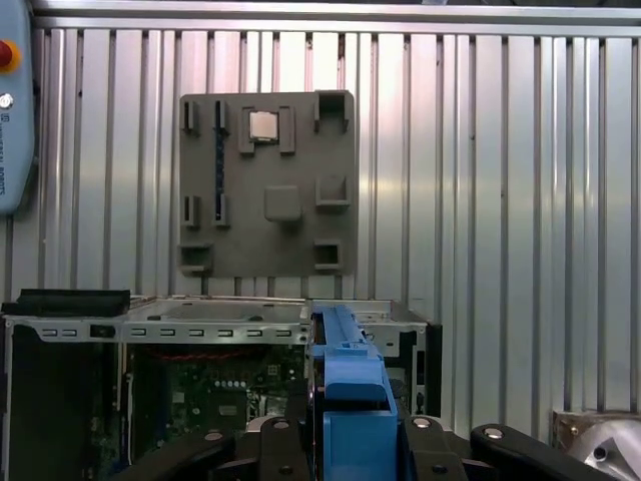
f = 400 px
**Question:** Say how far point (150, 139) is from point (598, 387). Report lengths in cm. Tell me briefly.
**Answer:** Roughly 62.0 centimetres.

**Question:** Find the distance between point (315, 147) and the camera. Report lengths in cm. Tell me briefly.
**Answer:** Point (315, 147) sits about 47.1 centimetres away.

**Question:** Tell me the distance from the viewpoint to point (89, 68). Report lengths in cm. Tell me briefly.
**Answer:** 48.1 centimetres or so.

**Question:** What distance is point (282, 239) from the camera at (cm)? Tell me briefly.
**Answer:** 47.0 centimetres.

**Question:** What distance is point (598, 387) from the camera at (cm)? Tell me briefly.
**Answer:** The depth is 47.6 centimetres.

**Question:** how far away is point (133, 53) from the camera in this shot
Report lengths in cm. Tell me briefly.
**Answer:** About 48.2 centimetres from the camera.

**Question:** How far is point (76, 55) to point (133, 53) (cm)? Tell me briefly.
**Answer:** Approximately 7.1 centimetres.

